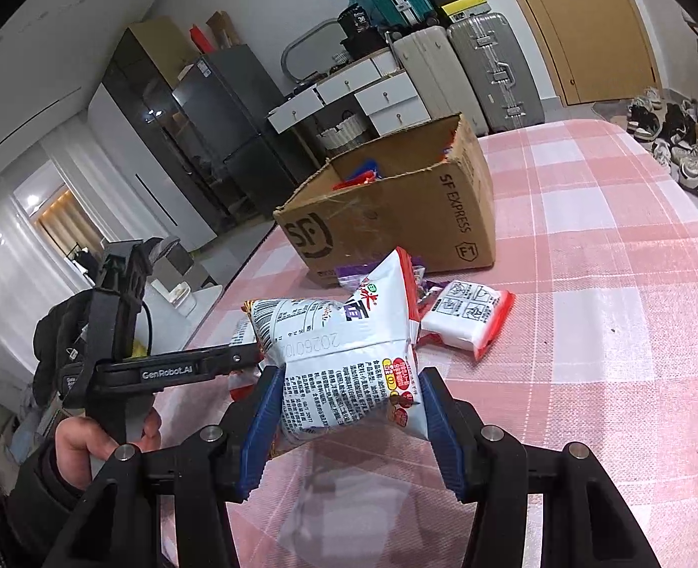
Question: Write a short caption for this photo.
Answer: A gripper holds up a snack packet over a pink checked tablecloth in a cluttered room.

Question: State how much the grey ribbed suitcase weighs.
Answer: The photo can't show how much the suitcase weighs.

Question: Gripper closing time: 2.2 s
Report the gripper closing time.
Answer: The gripper closing time is 2.2 s.

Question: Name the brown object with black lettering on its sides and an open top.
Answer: A cardboard box

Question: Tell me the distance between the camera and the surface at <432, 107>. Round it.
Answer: It's 1.9 m away.

